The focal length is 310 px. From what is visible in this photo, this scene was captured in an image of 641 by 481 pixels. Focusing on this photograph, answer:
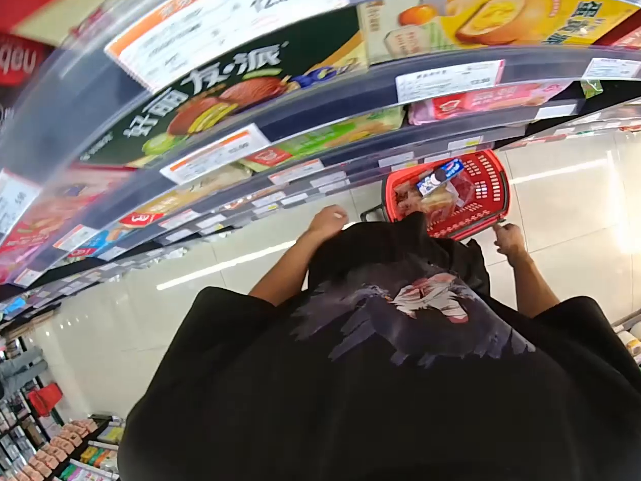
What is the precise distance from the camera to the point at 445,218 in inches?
48.40

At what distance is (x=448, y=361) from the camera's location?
0.20 meters

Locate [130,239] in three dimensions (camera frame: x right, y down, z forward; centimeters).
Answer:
(-43.7, -1.1, 62.6)

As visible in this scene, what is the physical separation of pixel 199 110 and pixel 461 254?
469 mm

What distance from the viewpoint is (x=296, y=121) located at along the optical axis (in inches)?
10.85

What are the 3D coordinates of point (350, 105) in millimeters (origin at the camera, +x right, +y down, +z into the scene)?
(25, -124, 268)

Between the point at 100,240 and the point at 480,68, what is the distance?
2.397 feet

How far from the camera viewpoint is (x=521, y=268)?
501 mm

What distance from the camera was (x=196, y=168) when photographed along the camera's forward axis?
0.976 feet

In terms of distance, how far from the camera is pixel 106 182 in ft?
0.87

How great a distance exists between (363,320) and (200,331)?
185 mm

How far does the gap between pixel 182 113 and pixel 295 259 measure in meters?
0.35

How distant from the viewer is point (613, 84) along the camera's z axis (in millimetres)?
317

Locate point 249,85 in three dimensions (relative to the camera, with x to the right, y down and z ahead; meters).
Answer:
(-0.054, -0.113, 0.205)

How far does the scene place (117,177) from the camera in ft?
0.87

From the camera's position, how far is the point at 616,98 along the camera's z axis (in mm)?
320
